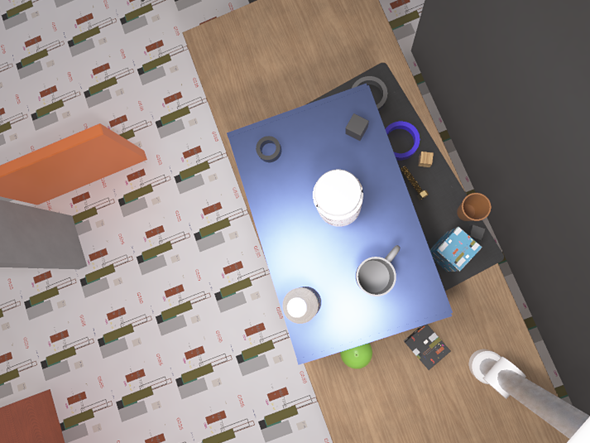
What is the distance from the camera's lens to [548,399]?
0.657 m

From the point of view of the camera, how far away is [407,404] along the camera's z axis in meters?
1.003

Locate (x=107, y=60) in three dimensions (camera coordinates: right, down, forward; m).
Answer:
(-0.917, -0.789, 2.050)

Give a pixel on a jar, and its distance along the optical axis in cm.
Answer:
(338, 197), 67.0 cm

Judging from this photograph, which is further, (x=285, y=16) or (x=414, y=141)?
(x=285, y=16)

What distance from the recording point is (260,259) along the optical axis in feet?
5.969

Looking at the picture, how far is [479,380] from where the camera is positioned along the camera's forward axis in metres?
0.960

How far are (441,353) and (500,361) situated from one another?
146 millimetres

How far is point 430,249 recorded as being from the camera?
3.366 feet

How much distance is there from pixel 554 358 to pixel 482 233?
957mm

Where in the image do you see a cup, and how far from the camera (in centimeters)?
[474,208], 103.8 centimeters

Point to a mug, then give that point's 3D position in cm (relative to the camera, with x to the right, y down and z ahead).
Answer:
(377,274), at (15.6, 10.0, 76.4)

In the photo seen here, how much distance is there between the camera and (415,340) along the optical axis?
3.267ft

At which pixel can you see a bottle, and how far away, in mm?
(301, 305), 642 mm

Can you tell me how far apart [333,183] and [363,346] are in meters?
0.479

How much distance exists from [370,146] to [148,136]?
1.458 metres

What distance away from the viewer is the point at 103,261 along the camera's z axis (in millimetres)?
1913

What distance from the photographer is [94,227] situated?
194.1 cm

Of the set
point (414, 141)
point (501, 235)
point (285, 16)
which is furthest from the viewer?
point (501, 235)

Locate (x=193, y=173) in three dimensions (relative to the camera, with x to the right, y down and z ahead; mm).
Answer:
(-469, -222, 1914)

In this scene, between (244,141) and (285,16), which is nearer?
(244,141)
